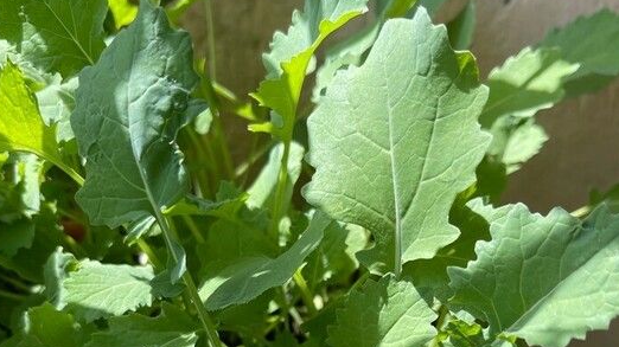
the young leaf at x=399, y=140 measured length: 4 in
